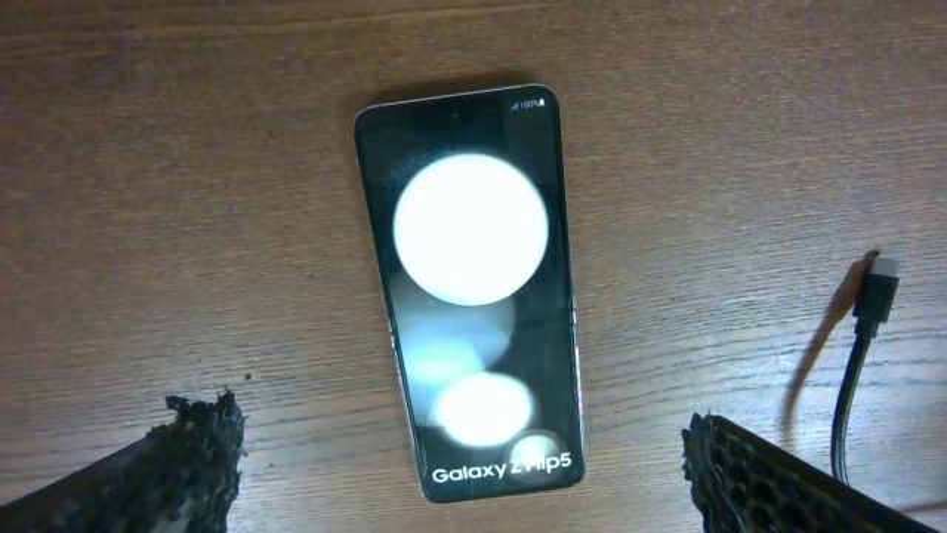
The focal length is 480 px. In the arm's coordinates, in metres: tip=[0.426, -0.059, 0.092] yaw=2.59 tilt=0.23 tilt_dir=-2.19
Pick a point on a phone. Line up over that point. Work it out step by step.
Phone: at (459, 150)
Going straight down, the gripper lands at: (468, 297)
Error right in the picture ≈ -0.004 m
Error up in the picture ≈ 0.055 m
Picture right, in the arm's axes = (cos(yaw), sin(yaw)) = (cos(2.59), sin(2.59)) = (-0.852, 0.524)
Picture up, in the arm's axes = (-sin(yaw), cos(yaw)) = (-0.524, -0.852)
Move = error right · picture right + error up · picture up = -0.004 · (-0.852, 0.524) + 0.055 · (-0.524, -0.852) = (-0.025, -0.049) m
New position = tip + move = (0.426, -0.059) + (-0.025, -0.049) = (0.401, -0.108) m
Length of the move = √((-0.025)² + (-0.049)²) = 0.055 m
Lined up already (within 0.02 m)? 0.055 ≥ 0.02, so no
